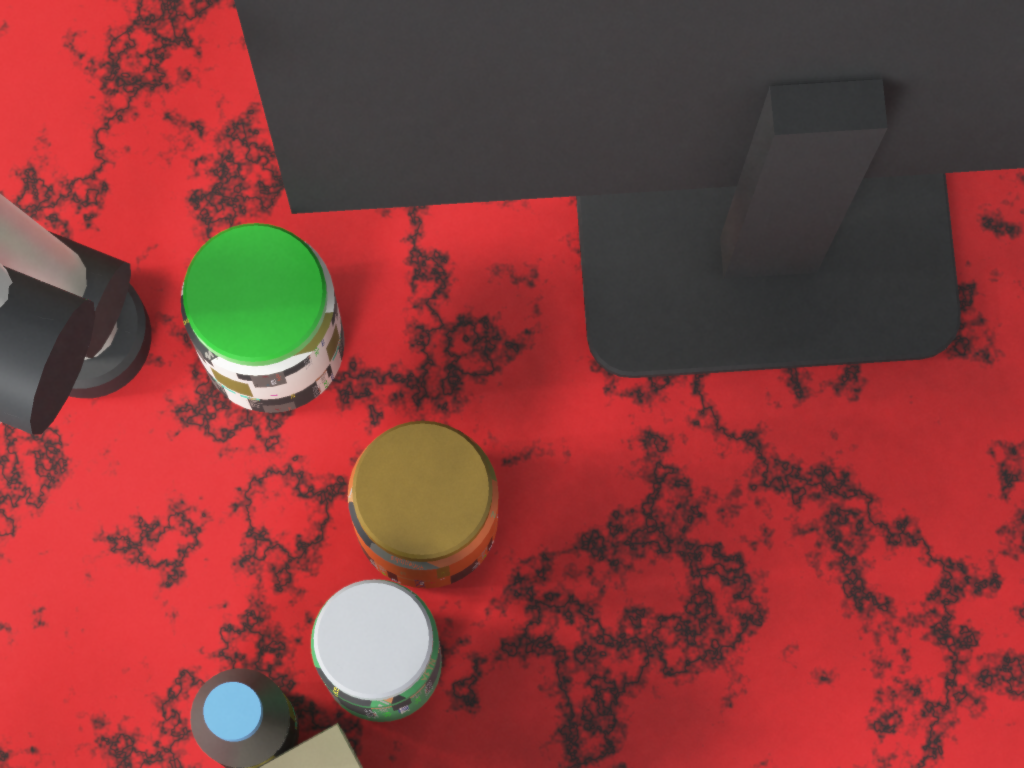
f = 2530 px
The depth of the jar located at column 424, row 504 is 4.5 feet.
The estimated depth of the point at column 13, row 465 from the camera is 4.8 feet.
The monitor located at column 667, row 127 and the jar located at column 424, row 504 sit about 0.8 feet from each other.
The distance between the lens and the monitor located at column 667, row 127 is 4.2 feet.
Along the camera's viewing axis, the point at column 436, row 437 is 4.5 feet out.
